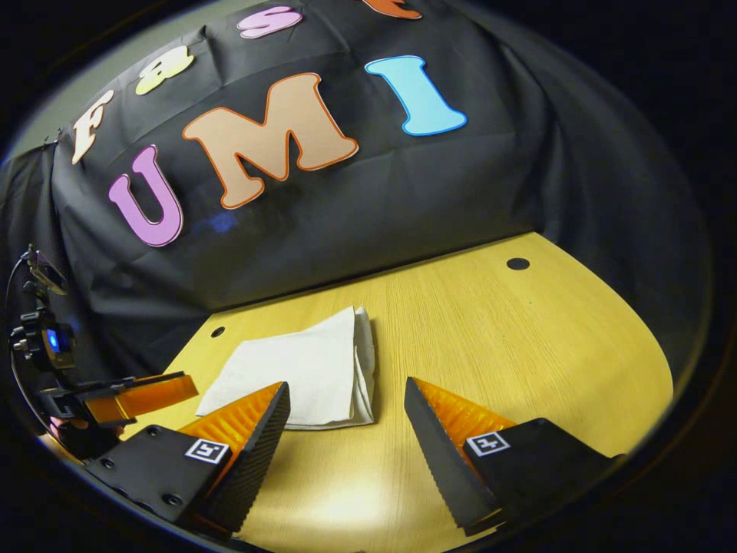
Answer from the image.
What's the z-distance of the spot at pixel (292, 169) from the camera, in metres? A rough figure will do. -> The spot at pixel (292, 169) sits about 0.50 m away.
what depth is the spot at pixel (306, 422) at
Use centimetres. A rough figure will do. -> Somewhere near 27 cm.
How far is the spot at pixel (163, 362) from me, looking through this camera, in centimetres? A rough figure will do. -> 68 cm.
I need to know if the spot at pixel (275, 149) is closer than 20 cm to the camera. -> Nope
